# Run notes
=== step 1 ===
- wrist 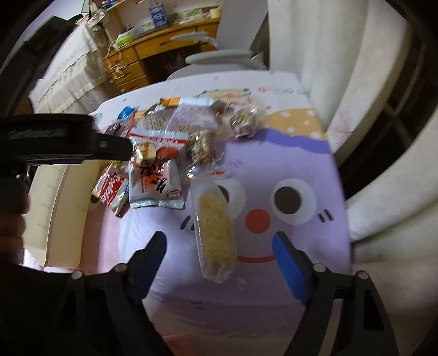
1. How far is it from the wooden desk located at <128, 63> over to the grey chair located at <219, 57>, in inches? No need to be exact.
They're about 40 in apart.
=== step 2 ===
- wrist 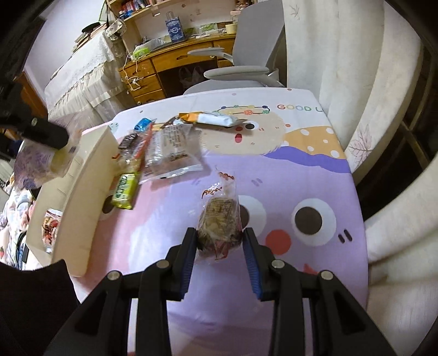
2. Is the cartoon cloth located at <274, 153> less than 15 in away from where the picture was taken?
Yep
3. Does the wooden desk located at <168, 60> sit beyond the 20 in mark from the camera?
Yep
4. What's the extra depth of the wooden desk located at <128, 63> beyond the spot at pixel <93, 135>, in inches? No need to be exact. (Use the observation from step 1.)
It's 32 in deeper.
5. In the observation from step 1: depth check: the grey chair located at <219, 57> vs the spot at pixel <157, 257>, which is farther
Probably the grey chair located at <219, 57>.
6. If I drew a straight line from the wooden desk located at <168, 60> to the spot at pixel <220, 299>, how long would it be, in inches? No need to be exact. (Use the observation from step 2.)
~54 in
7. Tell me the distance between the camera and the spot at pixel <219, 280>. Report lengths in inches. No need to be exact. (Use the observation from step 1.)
Estimated at 5 in.
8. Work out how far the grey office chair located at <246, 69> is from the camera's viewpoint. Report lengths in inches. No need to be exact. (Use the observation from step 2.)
18 in.
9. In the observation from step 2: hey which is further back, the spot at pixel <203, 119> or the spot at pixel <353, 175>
The spot at pixel <203, 119>, I'd say.
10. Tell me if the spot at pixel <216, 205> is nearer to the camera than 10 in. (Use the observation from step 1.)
Yep
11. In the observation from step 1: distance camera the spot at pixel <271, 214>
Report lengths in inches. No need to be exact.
Somewhere near 8 in.
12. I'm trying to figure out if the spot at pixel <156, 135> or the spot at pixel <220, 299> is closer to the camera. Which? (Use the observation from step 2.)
The nearer one is the spot at pixel <220, 299>.
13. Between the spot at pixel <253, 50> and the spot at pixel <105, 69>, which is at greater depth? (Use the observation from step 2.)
The spot at pixel <105, 69>, by depth.
